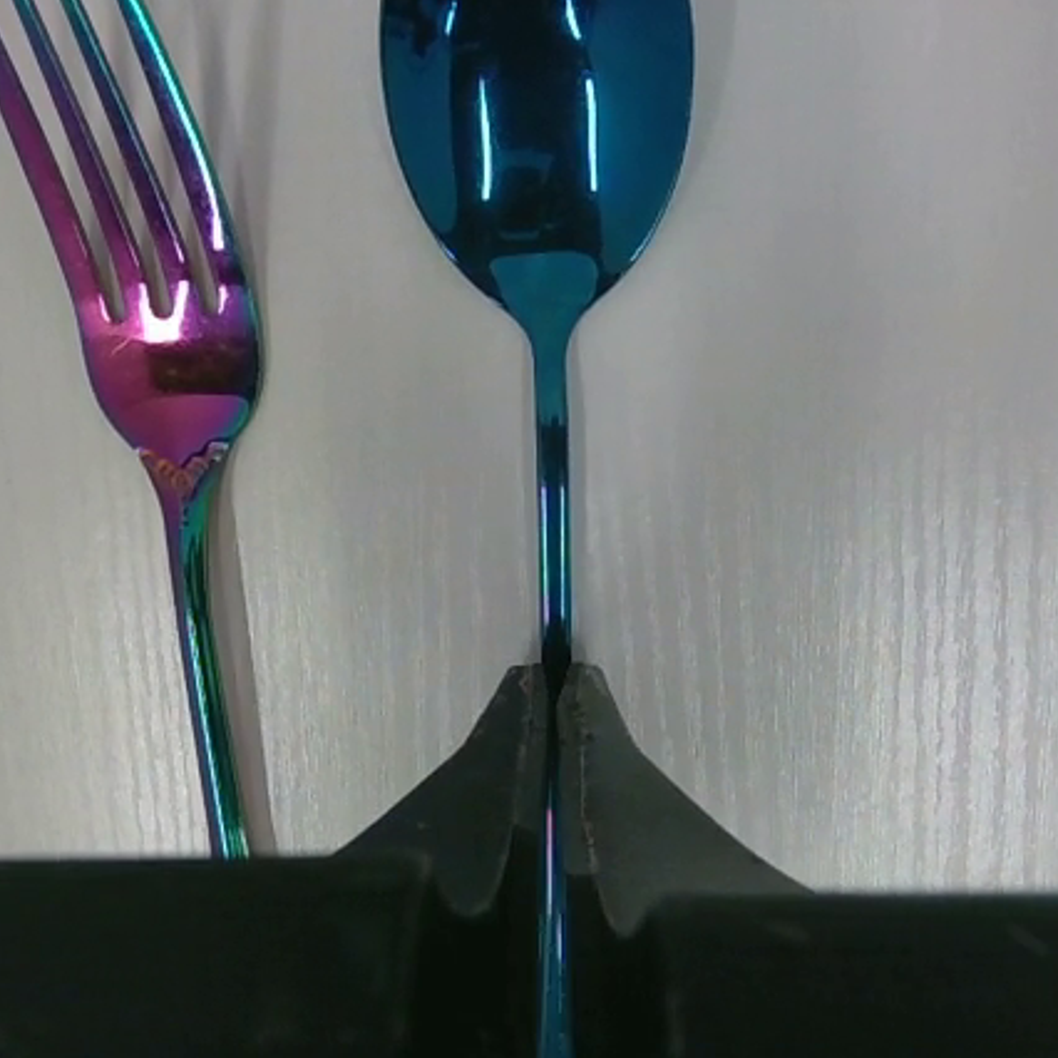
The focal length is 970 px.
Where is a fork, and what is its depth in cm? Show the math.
Position in the image: (170, 329)
Edge pixels: (105, 411), (259, 364)
Size in the image = √((259 - 105)² + (411 - 364)²) = 161 px
Real size ≈ 2.4 cm
Distance = focal length × real size / size in the image = 970 × 2.4 / 161 = 14.5 cm
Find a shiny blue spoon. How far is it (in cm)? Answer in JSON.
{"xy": [532, 83], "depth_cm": 12.0}
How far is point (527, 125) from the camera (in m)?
0.121
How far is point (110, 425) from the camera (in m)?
0.143
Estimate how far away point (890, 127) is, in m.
0.129
